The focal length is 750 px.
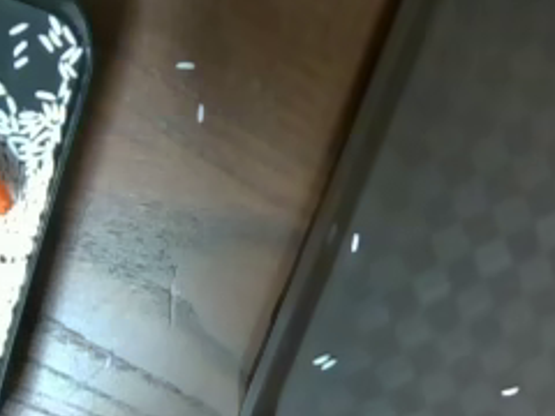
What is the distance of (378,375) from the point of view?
28.1 centimetres

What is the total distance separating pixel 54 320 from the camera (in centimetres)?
26.7

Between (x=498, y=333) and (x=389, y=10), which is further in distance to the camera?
(x=498, y=333)

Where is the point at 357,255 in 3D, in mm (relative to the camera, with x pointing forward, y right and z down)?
(274, 29, 18)

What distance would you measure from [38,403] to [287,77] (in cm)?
14.8

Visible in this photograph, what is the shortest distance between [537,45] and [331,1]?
7.5 cm

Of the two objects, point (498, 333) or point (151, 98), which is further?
point (498, 333)

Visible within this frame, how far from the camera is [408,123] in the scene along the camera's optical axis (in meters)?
0.268

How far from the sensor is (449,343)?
0.282 metres

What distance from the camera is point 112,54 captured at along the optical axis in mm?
256

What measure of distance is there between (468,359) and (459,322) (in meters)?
0.016

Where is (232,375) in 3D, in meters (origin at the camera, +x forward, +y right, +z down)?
(0.276, -0.017, 0.062)

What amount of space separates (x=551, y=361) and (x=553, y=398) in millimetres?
16

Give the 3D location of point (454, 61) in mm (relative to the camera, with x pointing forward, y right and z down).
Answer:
(267, 62, -51)

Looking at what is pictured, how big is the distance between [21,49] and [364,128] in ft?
0.387

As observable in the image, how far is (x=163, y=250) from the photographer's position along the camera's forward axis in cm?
26.7

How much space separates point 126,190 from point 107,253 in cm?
2.3

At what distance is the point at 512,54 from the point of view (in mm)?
268

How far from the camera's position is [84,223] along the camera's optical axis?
0.263m

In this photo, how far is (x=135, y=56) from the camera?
257 mm
